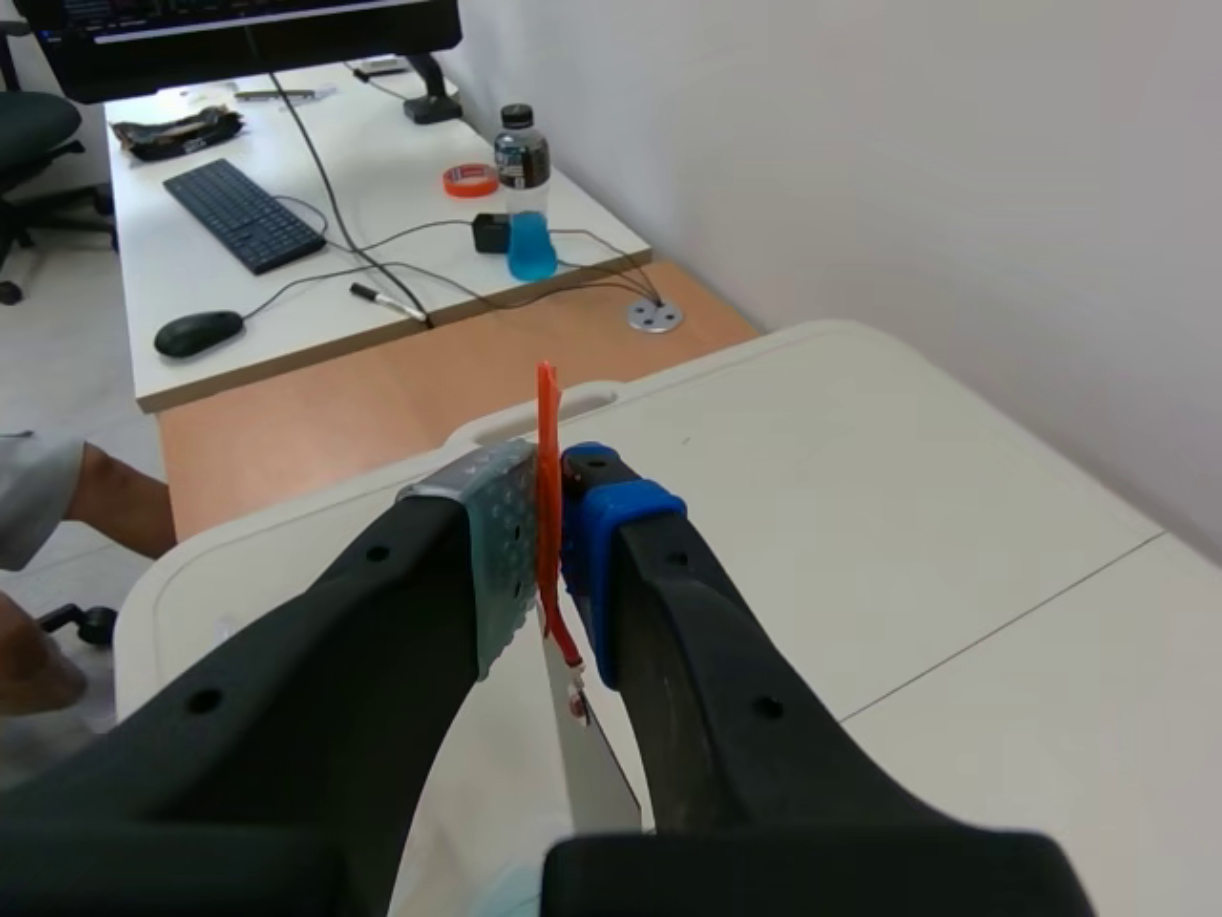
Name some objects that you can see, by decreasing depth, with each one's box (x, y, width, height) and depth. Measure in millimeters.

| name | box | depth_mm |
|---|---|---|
| black pouch | [111, 105, 131, 55] | 1392 |
| black keyboard | [164, 159, 163, 116] | 1140 |
| black power adapter | [472, 214, 40, 40] | 1059 |
| black computer mouse | [155, 311, 89, 48] | 915 |
| plastic bottle | [495, 105, 63, 178] | 912 |

